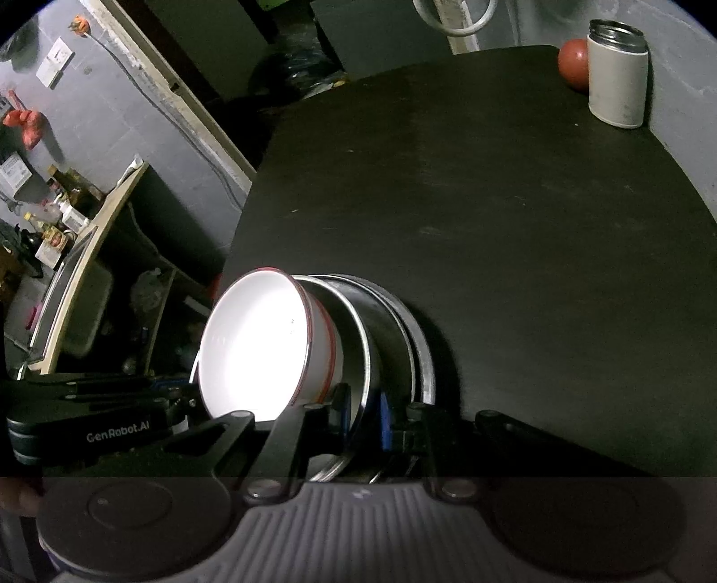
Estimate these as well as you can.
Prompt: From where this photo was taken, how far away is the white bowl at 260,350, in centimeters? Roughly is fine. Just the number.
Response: 17

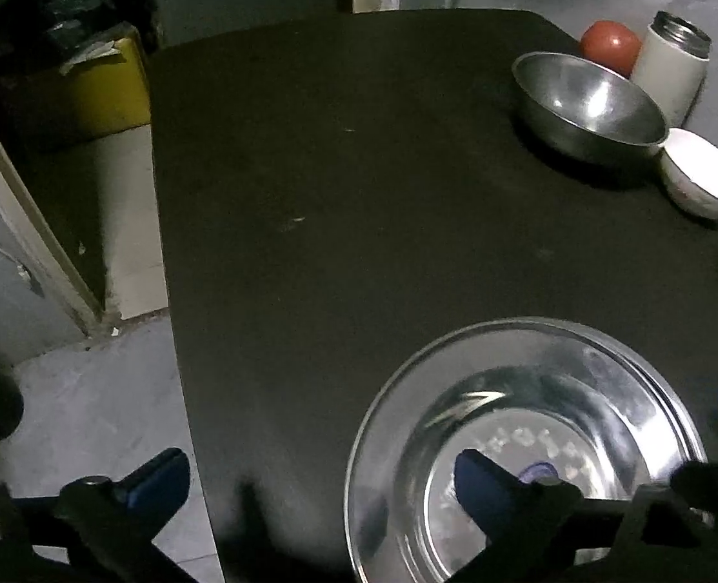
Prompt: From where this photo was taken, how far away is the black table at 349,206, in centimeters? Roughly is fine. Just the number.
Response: 30

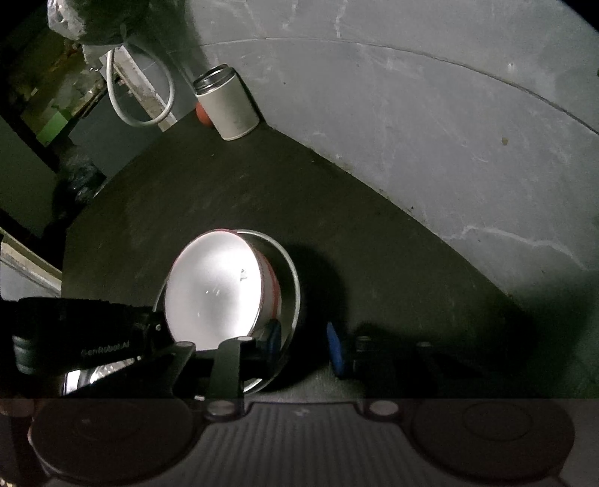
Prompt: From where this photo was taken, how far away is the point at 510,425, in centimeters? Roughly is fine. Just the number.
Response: 4

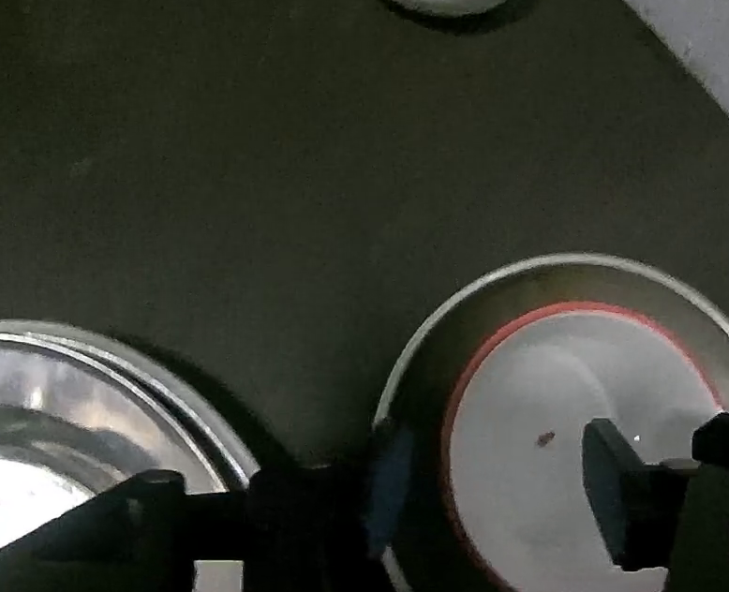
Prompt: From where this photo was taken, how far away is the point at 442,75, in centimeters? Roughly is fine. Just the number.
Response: 28

